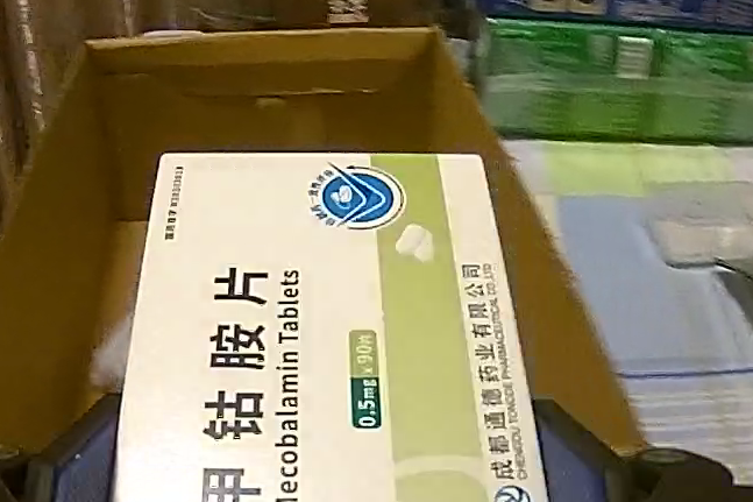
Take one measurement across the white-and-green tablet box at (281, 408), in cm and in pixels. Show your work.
Physical span: about 6.7 cm
Edge pixels: (119, 412), (528, 403)
Span in the image = sqrt((528 - 119)^2 + (412 - 403)^2) = 409 px
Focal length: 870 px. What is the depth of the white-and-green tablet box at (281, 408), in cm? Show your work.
Depth = focal length * physical span / span in the image = 870 * 6.7 / 409 = 14.3 cm
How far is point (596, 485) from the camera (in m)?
0.109
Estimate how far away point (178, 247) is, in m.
0.160
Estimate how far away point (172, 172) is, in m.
0.175
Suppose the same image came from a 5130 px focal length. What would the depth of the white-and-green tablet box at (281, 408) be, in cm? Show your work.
Depth = focal length * physical span / span in the image = 5130 * 6.7 / 409 = 84.0 cm
